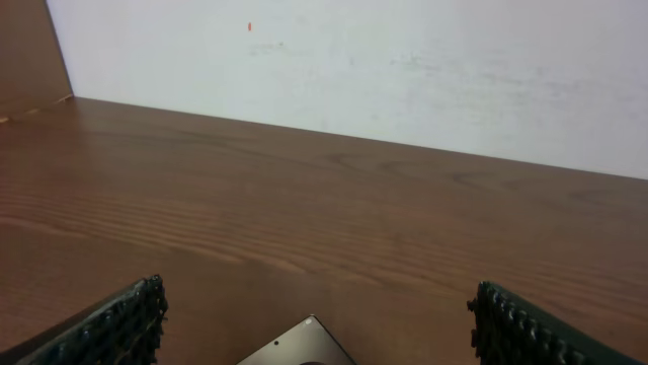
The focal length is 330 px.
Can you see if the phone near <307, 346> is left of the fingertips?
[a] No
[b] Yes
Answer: [b]
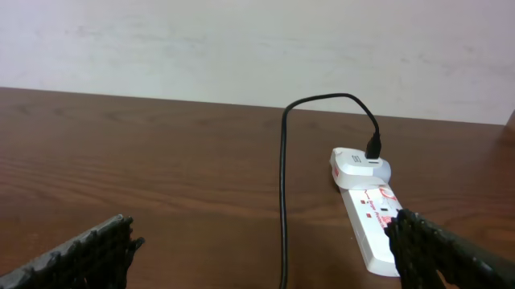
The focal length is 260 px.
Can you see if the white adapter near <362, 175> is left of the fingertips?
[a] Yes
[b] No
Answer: [b]
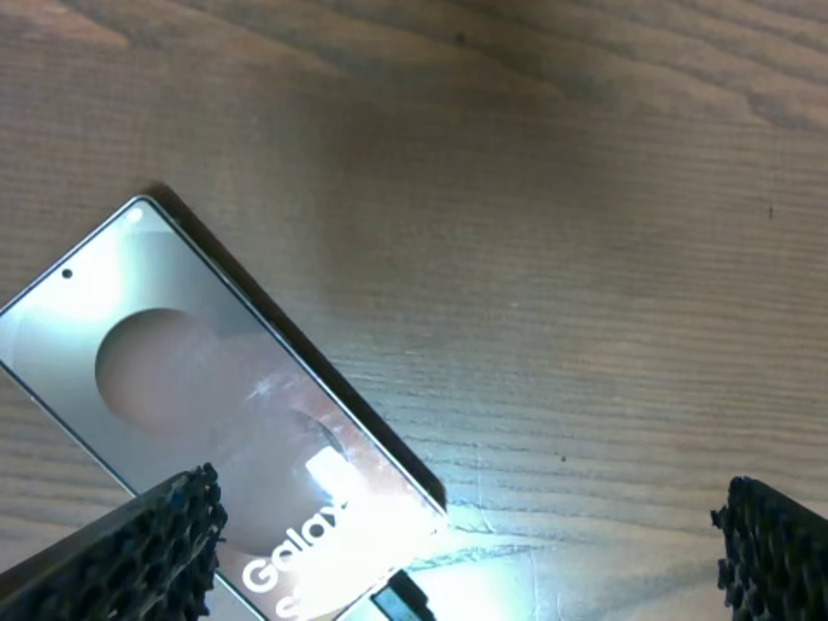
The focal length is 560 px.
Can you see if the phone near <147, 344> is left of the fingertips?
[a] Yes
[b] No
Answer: [a]
